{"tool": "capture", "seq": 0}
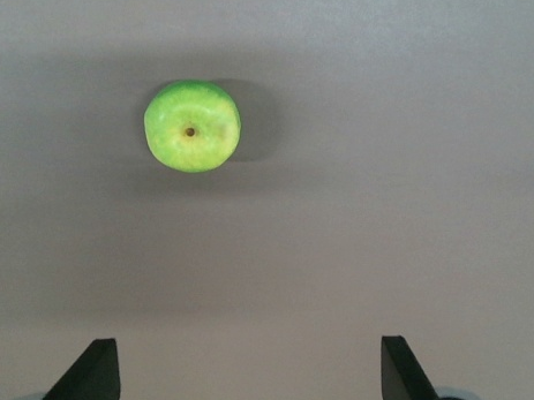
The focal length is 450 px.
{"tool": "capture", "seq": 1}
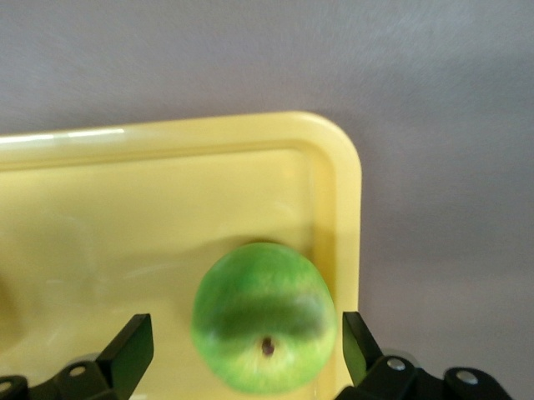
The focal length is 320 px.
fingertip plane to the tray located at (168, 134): 1.4 cm
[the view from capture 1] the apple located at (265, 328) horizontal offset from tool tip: Right: 0.9 cm
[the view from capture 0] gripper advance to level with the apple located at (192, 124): 21.0 cm
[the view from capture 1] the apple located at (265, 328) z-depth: 15.9 cm
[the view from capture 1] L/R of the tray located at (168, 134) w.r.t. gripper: Left
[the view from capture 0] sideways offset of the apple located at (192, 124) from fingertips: Left: 5.7 cm
